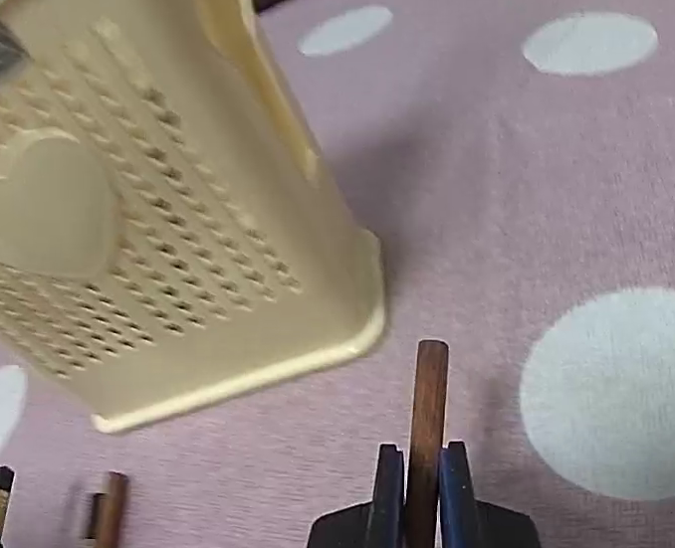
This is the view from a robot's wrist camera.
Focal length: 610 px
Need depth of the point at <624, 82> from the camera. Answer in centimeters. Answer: 24.2cm, roughly.
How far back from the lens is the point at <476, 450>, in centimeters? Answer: Estimated at 16.1cm.
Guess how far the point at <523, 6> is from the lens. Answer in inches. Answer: It's roughly 13.1in from the lens.
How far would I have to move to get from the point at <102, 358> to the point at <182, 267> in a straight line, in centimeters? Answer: Around 5.7cm, point to point.
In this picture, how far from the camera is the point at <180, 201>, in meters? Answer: It's roughly 0.158m from the lens.
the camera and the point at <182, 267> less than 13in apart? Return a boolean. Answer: True
